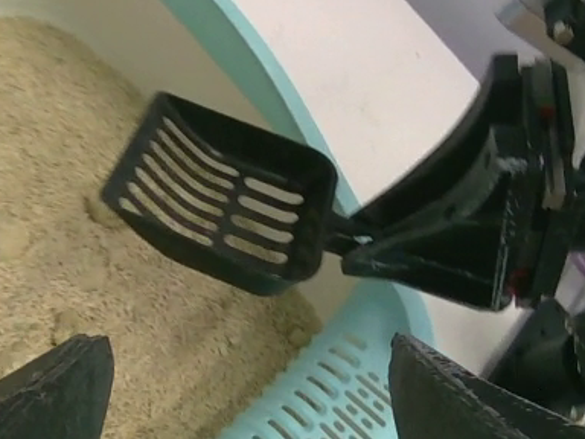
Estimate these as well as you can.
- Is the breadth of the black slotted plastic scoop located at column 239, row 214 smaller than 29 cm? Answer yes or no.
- Yes.
